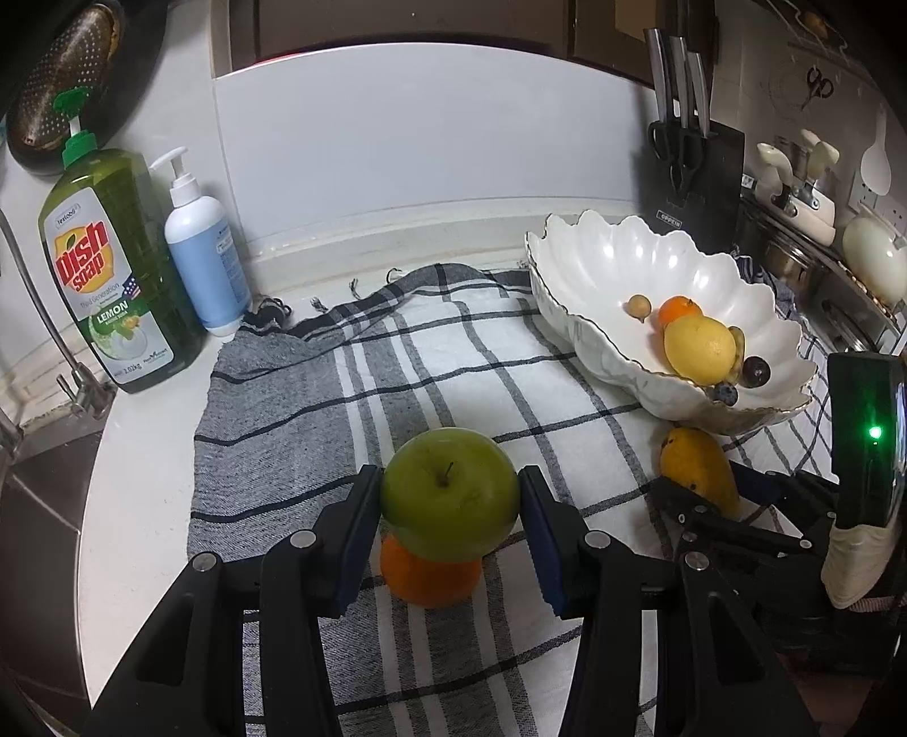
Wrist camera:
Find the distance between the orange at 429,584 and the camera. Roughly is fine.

Along the camera's viewing axis, the orange at 429,584 is 0.13 m out.

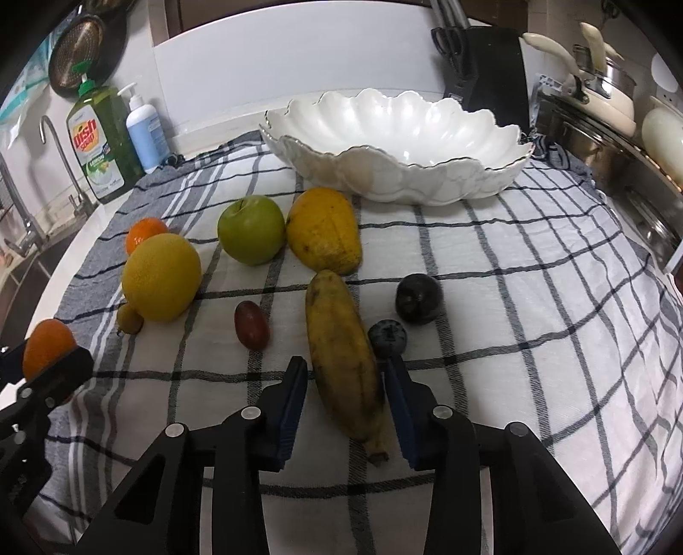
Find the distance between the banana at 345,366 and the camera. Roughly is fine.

Along the camera's viewing axis, the banana at 345,366 is 0.11 m out.

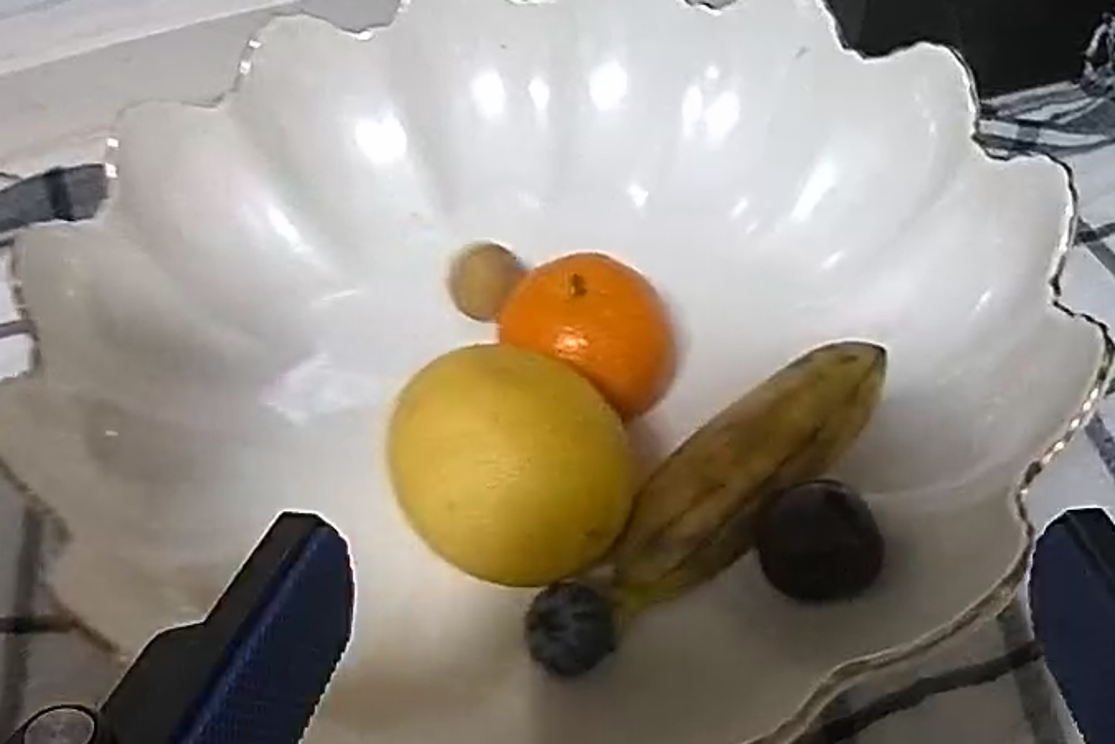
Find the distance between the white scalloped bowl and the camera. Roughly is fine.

Along the camera's viewing axis, the white scalloped bowl is 0.30 m out.

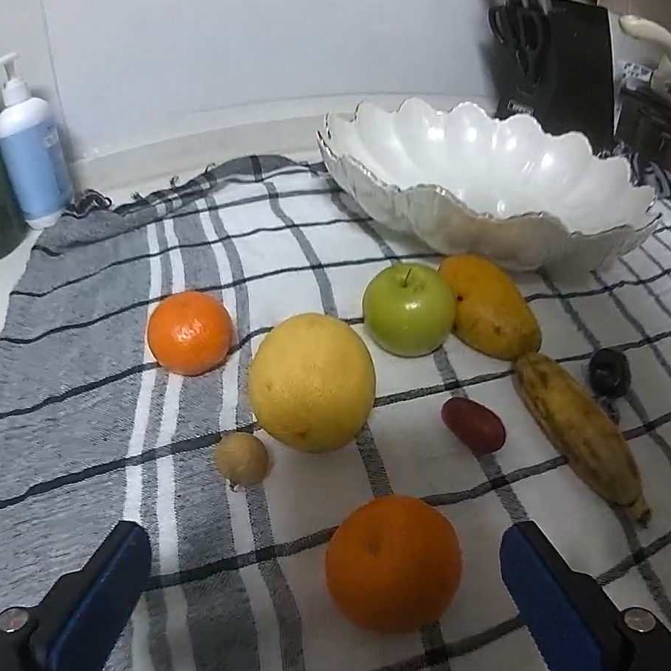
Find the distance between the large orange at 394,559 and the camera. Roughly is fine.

Along the camera's viewing axis, the large orange at 394,559 is 0.14 m out.

